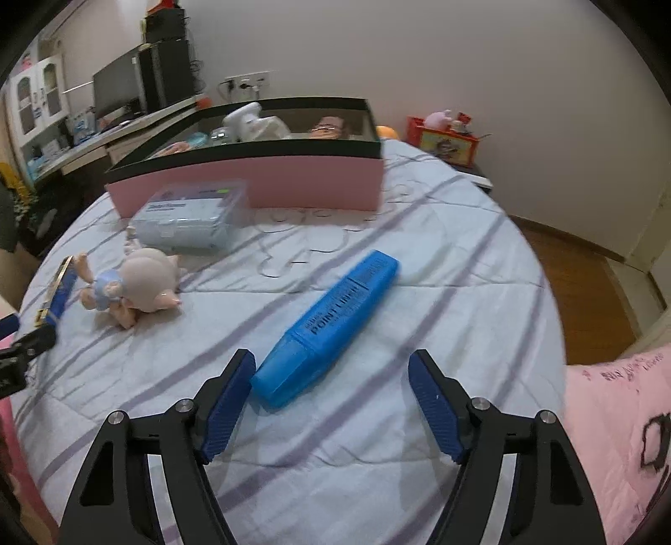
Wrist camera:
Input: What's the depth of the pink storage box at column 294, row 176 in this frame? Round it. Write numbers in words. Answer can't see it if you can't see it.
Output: eighteen centimetres
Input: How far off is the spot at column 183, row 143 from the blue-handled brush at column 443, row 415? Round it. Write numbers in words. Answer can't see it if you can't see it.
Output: can't see it
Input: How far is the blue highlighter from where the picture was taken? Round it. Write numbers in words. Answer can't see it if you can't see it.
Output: eleven centimetres
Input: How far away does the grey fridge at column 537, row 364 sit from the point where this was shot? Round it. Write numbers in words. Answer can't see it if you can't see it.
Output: can't see it
